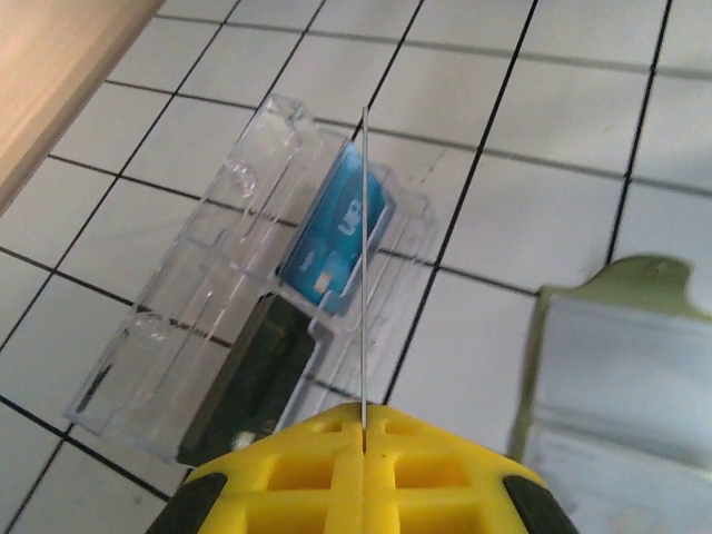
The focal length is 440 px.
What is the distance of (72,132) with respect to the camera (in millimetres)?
436

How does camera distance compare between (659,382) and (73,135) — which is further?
(73,135)

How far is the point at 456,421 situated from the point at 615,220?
16.4 centimetres

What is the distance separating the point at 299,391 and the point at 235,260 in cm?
11.3

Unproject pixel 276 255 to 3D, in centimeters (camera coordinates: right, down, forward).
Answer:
(-5.7, -1.0, 32.5)

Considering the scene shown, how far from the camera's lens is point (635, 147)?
0.987 ft

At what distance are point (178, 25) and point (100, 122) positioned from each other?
0.463ft

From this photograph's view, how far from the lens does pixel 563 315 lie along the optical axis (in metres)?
0.261

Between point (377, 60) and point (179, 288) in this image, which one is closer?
point (179, 288)

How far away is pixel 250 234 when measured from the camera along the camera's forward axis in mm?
339

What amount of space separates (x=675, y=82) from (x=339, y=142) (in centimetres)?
25.0

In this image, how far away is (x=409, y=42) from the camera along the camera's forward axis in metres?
0.388

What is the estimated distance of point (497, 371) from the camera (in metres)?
0.260

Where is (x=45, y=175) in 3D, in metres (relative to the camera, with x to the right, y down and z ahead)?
(-0.297, -0.090, 0.418)

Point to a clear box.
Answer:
(189, 334)

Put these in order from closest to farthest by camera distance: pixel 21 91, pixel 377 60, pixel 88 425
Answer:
pixel 88 425 → pixel 377 60 → pixel 21 91

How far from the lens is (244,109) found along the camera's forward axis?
1.305 feet

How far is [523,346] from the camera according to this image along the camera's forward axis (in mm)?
263
